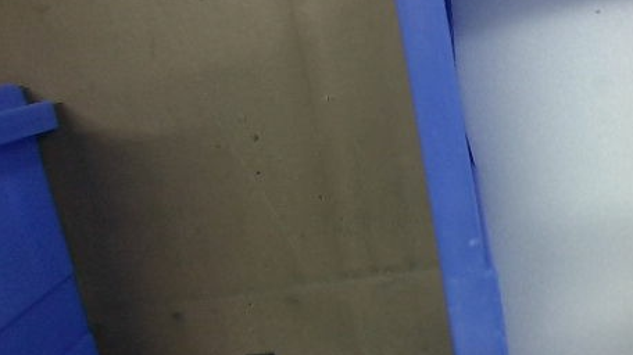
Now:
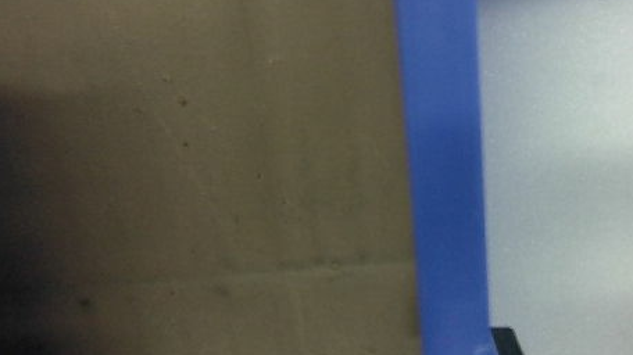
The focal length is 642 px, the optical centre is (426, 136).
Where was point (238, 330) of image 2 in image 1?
[310, 333]
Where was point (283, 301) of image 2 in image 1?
[348, 303]
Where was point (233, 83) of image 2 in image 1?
[296, 115]
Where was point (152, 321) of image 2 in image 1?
[235, 330]
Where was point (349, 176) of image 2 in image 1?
[397, 186]
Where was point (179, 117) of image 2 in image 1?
[253, 147]
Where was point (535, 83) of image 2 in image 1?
[547, 92]
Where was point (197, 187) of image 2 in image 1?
[270, 207]
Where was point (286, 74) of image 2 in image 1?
[339, 103]
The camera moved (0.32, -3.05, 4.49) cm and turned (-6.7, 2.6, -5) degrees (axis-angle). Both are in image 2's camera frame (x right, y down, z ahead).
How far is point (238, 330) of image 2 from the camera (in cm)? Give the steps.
In image 1: (310, 333)
Lens distortion: small
Without the rotation = (310, 333) rotated by (6.7, -2.6, 5) degrees = (270, 243)
Shift in y = 243 - 330 = -87 px
Pixels from centre = 243 - 136 = 107 px
Depth = (focal length * move down - pixels from centre * move ahead) / shift = (642 * (-3.05) - 107 * 4.49) / (-87) = (-1958.1 - 480.43) / (-87) = -2438.53 / (-87) = 28.0 cm
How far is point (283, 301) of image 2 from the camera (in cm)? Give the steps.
In image 1: (348, 303)
Lens distortion: small
Without the rotation = (348, 303) rotated by (6.7, -2.6, 5) degrees = (310, 217)
Shift in y = 217 - 301 = -84 px
Pixels from centre = 217 - 136 = 81 px
Depth = (focal length * move down - pixels from centre * move ahead) / shift = (642 * (-3.05) - 81 * 4.49) / (-84) = (-1958.1 - 363.69) / (-84) = -2321.79 / (-84) = 27.6 cm
